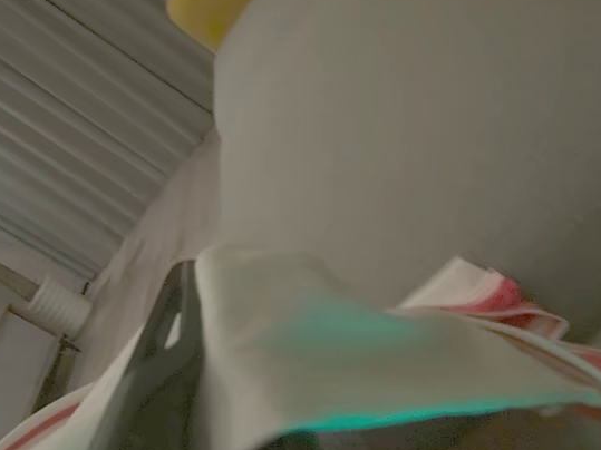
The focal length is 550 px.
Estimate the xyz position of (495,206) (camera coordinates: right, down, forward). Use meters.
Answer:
(0.134, -0.013, 0.415)

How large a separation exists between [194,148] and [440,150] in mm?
3209

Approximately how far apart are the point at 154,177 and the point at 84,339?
3.948 ft

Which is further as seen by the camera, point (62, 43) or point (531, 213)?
point (62, 43)

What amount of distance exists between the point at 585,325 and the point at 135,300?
243.8 centimetres

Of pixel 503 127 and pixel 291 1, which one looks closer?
pixel 503 127

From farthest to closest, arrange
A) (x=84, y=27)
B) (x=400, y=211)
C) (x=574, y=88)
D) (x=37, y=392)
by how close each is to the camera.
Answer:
(x=84, y=27), (x=37, y=392), (x=400, y=211), (x=574, y=88)

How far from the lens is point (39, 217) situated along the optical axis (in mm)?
3645

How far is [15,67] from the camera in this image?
3214 millimetres

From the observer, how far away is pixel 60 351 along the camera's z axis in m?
2.83

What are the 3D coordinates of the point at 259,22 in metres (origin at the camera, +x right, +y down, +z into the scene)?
(-0.134, -0.650, 1.778)

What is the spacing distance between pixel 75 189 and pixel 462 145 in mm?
3550

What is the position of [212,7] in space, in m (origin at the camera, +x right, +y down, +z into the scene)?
(-0.393, -0.977, 2.444)

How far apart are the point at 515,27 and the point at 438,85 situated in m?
0.08

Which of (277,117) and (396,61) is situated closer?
(396,61)

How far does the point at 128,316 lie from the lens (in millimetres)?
2491

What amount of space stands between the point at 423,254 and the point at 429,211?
39mm

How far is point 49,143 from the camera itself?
344.4cm

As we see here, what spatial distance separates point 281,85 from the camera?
1.06m

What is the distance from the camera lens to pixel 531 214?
0.39 m

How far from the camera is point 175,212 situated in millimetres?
2929

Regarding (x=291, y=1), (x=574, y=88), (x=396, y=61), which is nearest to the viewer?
(x=574, y=88)

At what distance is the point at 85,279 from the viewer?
151.09 inches
